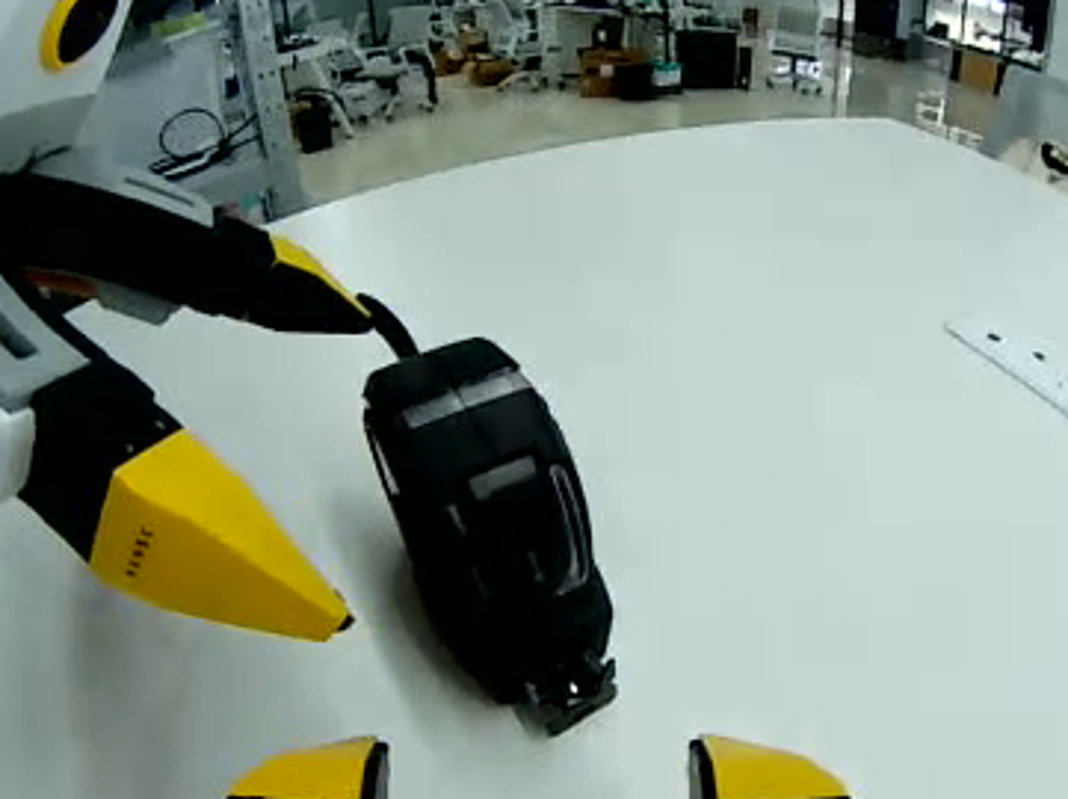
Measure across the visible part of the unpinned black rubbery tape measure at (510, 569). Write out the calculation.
Physical span: about 11.3 cm
Opposite edges: (435, 346), (564, 727)
Span in pixels = sqrt((564 - 435)^2 + (727 - 346)^2) = 402 px
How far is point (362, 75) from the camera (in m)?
3.824
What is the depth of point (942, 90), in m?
4.217
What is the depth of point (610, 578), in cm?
21.3
